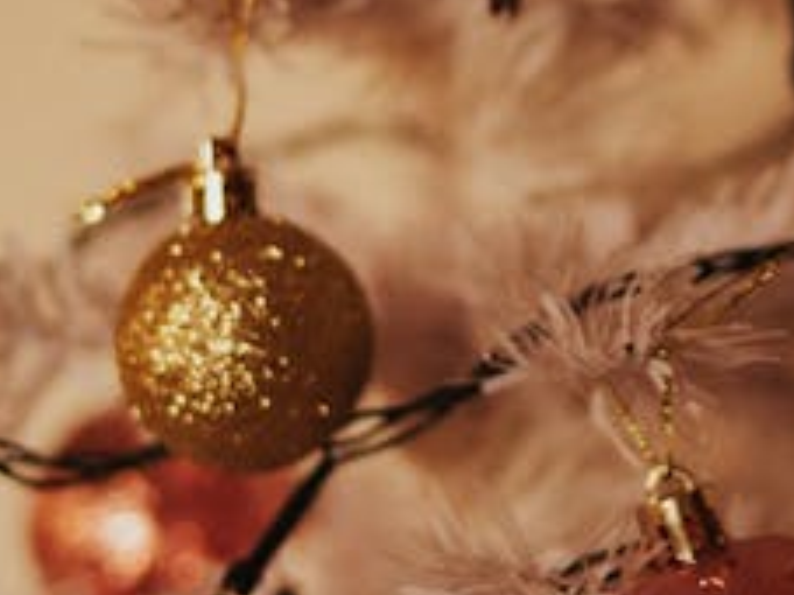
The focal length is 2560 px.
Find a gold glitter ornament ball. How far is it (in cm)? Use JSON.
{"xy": [243, 334], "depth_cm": 39.4}
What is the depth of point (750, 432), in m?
0.509
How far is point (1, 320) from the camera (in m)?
0.466
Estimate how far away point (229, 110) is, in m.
0.545
